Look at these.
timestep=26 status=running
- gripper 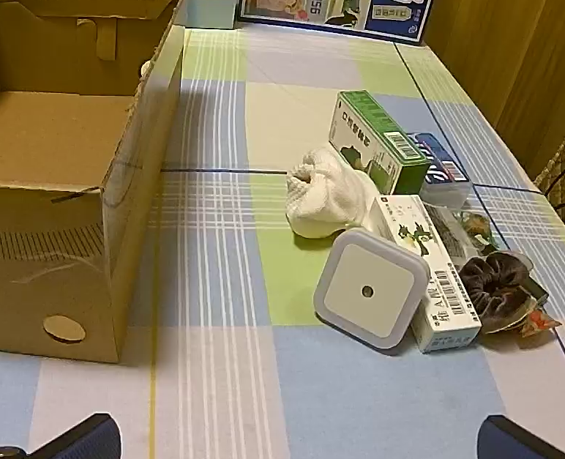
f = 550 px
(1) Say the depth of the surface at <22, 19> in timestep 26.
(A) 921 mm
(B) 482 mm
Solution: B
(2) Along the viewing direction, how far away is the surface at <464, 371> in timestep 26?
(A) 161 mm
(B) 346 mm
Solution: B
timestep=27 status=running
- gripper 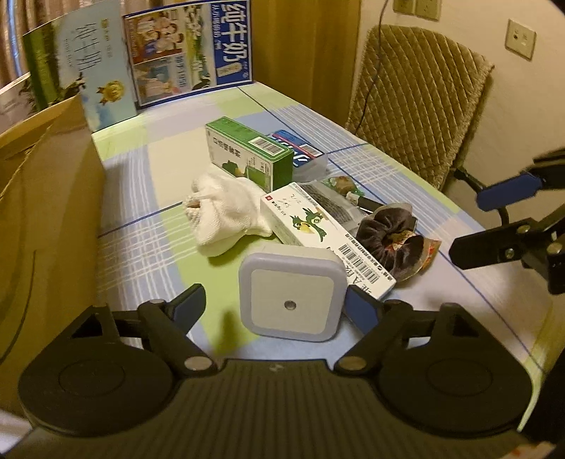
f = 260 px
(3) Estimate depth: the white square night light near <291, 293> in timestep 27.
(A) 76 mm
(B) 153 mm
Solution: B
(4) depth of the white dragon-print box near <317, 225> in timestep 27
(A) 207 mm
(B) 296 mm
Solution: A
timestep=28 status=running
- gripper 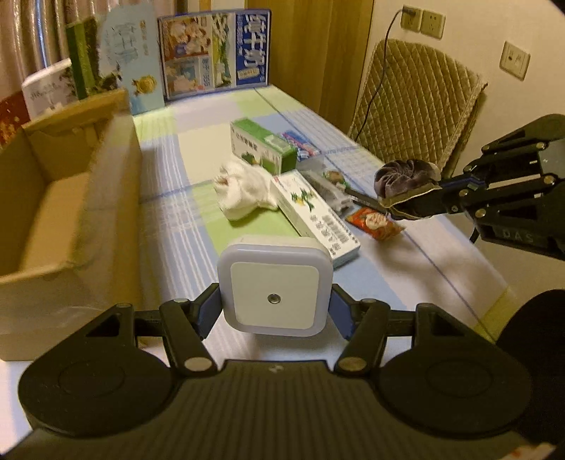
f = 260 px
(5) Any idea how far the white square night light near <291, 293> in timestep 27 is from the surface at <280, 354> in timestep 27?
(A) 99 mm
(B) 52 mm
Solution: B
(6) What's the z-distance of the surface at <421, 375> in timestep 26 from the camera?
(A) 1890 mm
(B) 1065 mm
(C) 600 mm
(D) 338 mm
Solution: D
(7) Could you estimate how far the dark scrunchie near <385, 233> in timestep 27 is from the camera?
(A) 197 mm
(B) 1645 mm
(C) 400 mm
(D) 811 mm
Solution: A
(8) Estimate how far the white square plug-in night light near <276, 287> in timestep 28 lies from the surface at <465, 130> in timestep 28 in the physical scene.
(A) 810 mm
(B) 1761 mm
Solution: A
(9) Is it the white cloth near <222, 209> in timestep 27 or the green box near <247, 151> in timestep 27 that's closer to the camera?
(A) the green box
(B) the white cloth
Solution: B
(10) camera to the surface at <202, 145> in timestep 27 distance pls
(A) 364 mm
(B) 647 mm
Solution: A
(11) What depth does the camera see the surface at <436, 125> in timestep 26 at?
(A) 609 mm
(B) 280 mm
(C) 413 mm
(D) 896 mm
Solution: A
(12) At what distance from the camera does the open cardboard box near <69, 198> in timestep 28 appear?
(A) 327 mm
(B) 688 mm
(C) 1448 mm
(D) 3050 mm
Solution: A
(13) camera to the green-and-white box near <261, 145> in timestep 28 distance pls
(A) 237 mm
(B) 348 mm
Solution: B
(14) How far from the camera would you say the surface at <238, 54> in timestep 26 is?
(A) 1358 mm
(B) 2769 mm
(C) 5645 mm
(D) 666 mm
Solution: D
